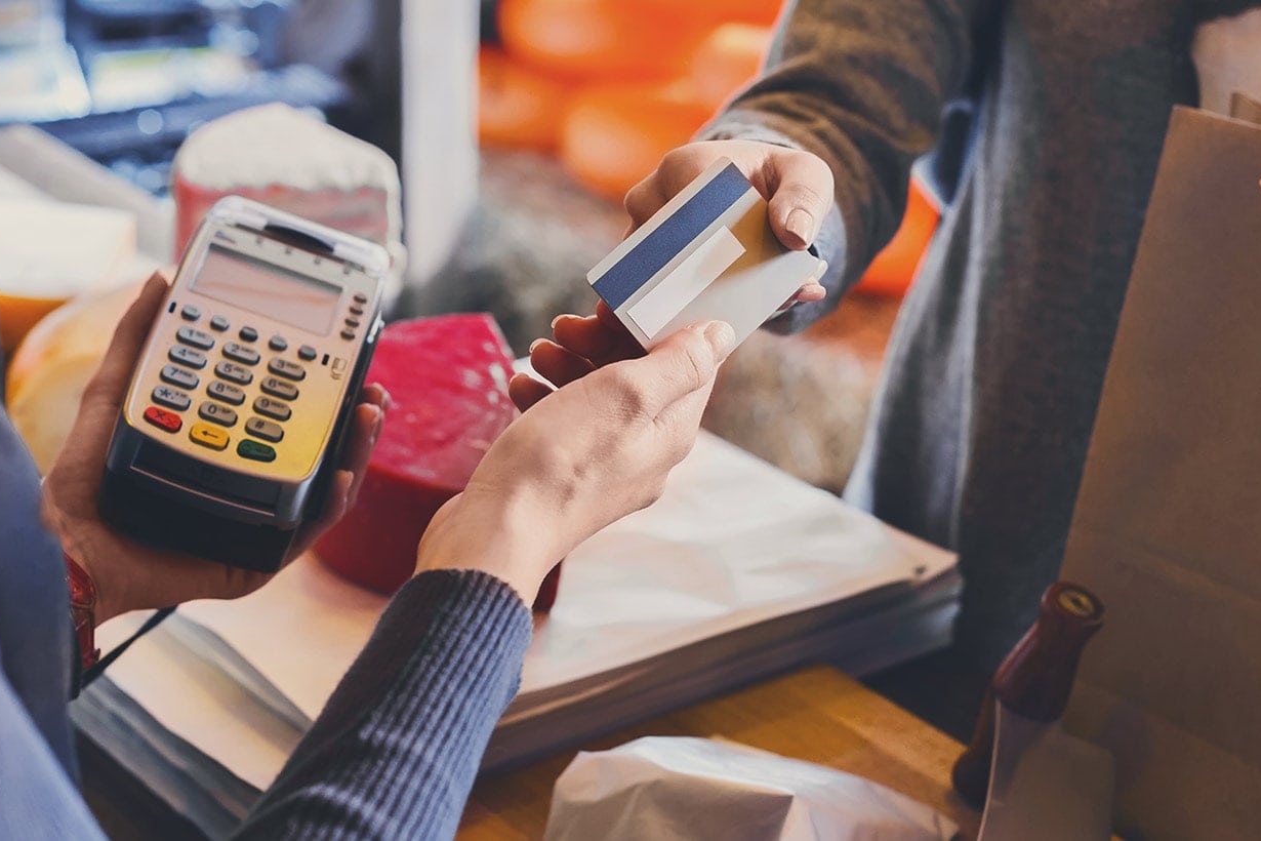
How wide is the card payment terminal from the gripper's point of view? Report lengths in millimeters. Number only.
98
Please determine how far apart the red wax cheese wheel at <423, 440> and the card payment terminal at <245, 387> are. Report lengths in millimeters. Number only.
103
